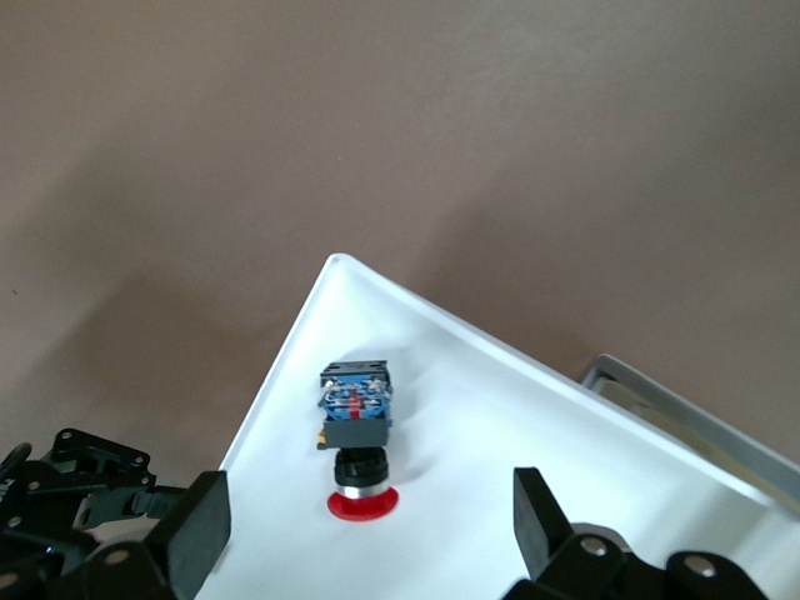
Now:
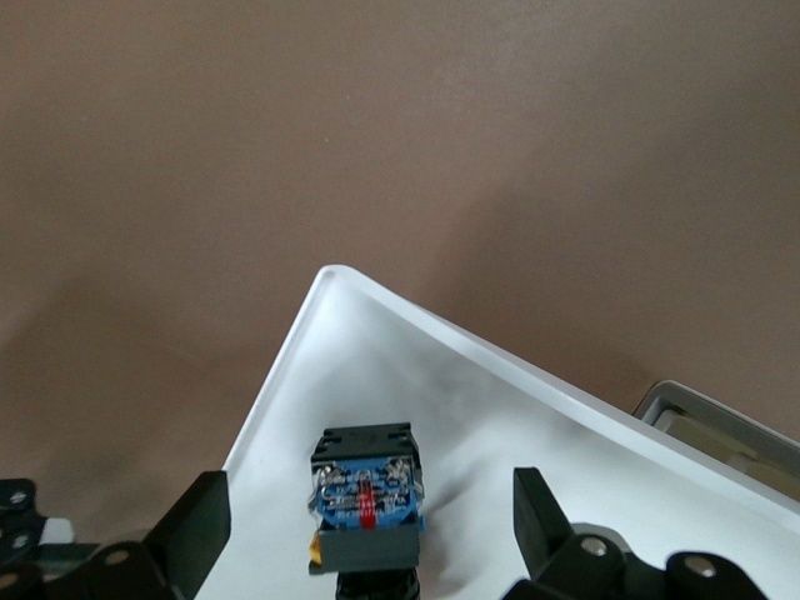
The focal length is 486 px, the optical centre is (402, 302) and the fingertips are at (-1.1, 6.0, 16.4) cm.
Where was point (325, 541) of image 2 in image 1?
[328, 428]
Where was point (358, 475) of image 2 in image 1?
[349, 385]
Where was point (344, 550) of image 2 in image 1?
[339, 434]
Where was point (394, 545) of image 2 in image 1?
[371, 431]
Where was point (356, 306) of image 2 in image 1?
[353, 283]
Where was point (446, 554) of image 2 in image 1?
[410, 452]
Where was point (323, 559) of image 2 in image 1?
[326, 440]
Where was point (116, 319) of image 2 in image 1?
[172, 299]
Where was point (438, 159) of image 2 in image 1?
[425, 175]
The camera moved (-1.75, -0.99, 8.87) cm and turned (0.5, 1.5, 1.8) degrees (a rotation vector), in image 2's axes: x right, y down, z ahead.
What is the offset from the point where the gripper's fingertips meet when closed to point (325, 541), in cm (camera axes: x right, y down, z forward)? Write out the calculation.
In image 1: (328, 428)
Lens distortion: small
With the camera's turn undone = (328, 428) rotated by (-0.5, -1.5, -1.8) degrees = (319, 436)
Shift in y = 436 - 541 = -105 px
Pixels from centre = 436 - 302 = 134 px
Depth = (focal length · move down - pixels from centre · move ahead) / shift = (486 · (-0.99) - 134 · 8.87) / (-105) = (-481.14 - 1188.58) / (-105) = -1669.72 / (-105) = 15.9 cm
Right of the camera = (x - centre x) · depth / focal length = (325 - 402) · 15.9 / 486 = -2.5 cm
Down from the camera = (y - centre y) · depth / focal length = (541 - 302) · 15.9 / 486 = 7.8 cm
From the fingertips = (right, down, depth) - fingertips = (-2.5, 7.8, 15.9) - (-1.1, 6.0, 16.4) = (-1.4, 1.8, -0.5) cm
Is that point where the fingertips would close? no
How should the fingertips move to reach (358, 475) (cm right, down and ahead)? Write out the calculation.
In image 1: (349, 385)
Lens distortion: small
With the camera's turn undone = (349, 385) rotated by (-0.5, -1.5, -1.8) degrees = (339, 391)
Shift in y = 391 - 475 = -84 px
Pixels from centre = 391 - 302 = 89 px
Depth = (focal length · move down - pixels from centre · move ahead) / shift = (486 · (-0.99) - 89 · 8.87) / (-84) = (-481.14 - 789.43) / (-84) = -1270.57 / (-84) = 15.1 cm
Right of the camera = (x - centre x) · depth / focal length = (358 - 402) · 15.1 / 486 = -1.4 cm
Down from the camera = (y - centre y) · depth / focal length = (475 - 302) · 15.1 / 486 = 5.4 cm
From the fingertips = (right, down, depth) - fingertips = (-1.4, 5.4, 15.1) - (-1.1, 6.0, 16.4) = (-0.3, -0.6, -1.3) cm
Is that point where the fingertips would close? yes
